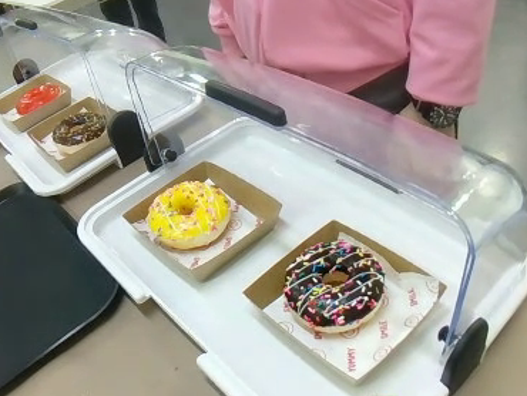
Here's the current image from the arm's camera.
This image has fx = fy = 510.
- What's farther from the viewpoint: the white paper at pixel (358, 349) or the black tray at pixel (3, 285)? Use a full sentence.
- When the white paper at pixel (358, 349) and the black tray at pixel (3, 285) are compared by camera distance, the farther is the black tray.
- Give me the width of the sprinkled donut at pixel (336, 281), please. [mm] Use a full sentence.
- The true width of the sprinkled donut at pixel (336, 281) is 88mm.
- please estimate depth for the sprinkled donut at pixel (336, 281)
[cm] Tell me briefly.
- The depth of the sprinkled donut at pixel (336, 281) is 44.5cm.
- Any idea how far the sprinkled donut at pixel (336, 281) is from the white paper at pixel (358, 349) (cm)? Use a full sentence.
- The actual distance between the sprinkled donut at pixel (336, 281) and the white paper at pixel (358, 349) is close to 6.4cm.
